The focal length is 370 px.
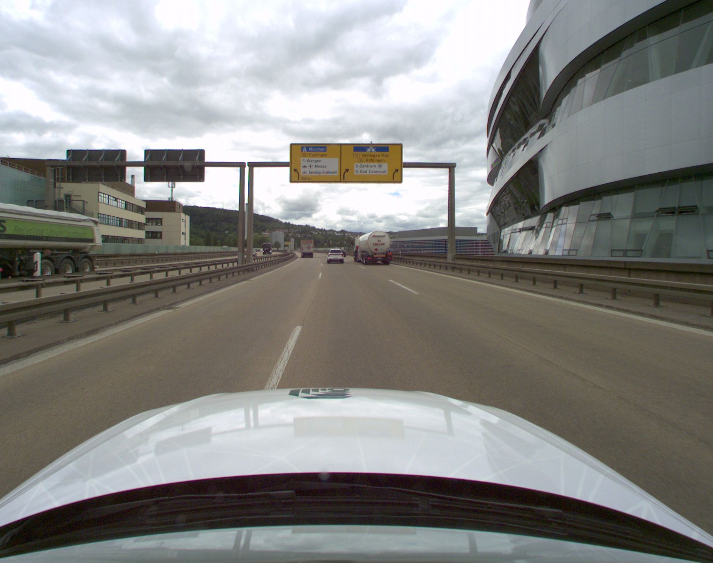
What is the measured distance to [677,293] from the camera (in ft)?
29.0

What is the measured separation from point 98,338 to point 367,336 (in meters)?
4.83

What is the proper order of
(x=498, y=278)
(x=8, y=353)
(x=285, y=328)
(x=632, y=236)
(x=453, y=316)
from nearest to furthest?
(x=8, y=353) → (x=285, y=328) → (x=453, y=316) → (x=498, y=278) → (x=632, y=236)

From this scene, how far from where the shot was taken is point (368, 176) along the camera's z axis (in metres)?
26.1

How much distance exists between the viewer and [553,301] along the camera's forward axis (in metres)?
10.9

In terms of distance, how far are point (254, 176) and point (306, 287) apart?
564 inches

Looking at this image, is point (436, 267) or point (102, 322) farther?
point (436, 267)

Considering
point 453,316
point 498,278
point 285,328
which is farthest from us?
point 498,278

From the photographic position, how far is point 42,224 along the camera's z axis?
46.6ft

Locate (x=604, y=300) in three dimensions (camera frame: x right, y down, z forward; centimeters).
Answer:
(636, 45, 1060)

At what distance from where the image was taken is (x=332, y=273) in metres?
23.6

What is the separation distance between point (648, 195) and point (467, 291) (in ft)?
106

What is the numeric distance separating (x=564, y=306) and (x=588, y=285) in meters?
4.52

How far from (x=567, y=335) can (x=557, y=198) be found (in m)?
44.1

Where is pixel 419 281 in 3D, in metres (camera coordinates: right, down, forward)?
(2.80, -0.07, 17.95)

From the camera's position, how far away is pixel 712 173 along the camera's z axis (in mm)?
32600

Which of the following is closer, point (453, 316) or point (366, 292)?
point (453, 316)

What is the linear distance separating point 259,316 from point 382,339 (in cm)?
345

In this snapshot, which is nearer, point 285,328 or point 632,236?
point 285,328

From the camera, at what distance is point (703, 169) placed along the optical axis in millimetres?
32398

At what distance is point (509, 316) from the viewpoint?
868 centimetres

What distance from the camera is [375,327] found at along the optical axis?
7.36 metres

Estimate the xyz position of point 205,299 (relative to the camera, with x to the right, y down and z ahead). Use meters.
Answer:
(-4.89, 0.57, 11.52)
